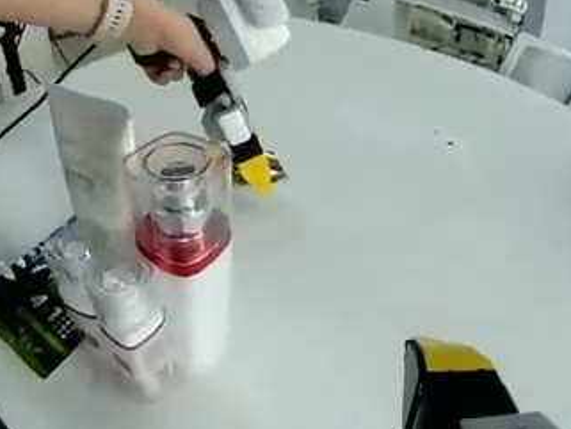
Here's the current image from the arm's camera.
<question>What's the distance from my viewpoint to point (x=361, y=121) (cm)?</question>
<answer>54.6 cm</answer>
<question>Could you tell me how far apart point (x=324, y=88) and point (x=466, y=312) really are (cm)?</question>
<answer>45.9 cm</answer>
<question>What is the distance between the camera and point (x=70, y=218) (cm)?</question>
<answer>32.2 cm</answer>
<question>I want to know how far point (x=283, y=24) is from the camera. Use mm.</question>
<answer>296 mm</answer>
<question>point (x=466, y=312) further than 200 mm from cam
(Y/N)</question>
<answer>Y</answer>
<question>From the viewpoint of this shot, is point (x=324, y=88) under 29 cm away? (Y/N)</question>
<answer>N</answer>
